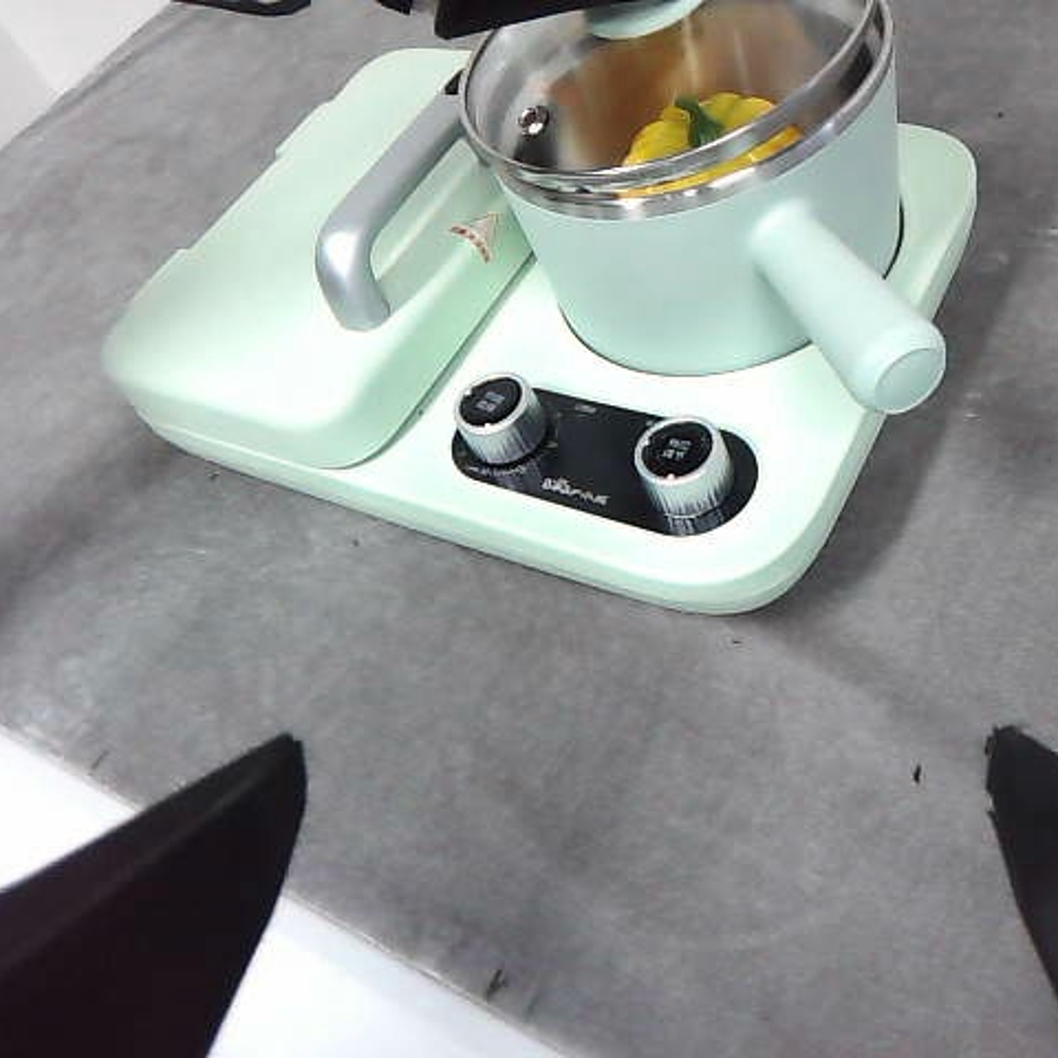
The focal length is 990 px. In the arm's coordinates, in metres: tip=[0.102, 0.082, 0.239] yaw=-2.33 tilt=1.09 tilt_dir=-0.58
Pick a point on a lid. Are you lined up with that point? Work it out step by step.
Lid: pixel (567, 93)
Where the gripper would land, going straight down: below the picture
Gap right in the picture ~ -0.055 m
Gap up in the picture ~ 0.318 m
Picture right, in the arm's axes = (cos(yaw), sin(yaw)) = (cos(-2.33), sin(-2.33)) = (-0.688, -0.725)
Picture up, in the arm's axes = (-sin(yaw), cos(yaw)) = (0.725, -0.688)
Move = gap right * picture right + gap up * picture up = -0.055 * (-0.688, -0.725) + 0.318 * (0.725, -0.688) = (0.268, -0.179) m
Goal = tip + move = (0.102, 0.082) + (0.268, -0.179) = (0.370, -0.097) m
Length of the move = sqrt(0.268**2 + (-0.179)**2) = 0.322 m
Lined up (within 0.02 m)? 0.322 >= 0.02, so no
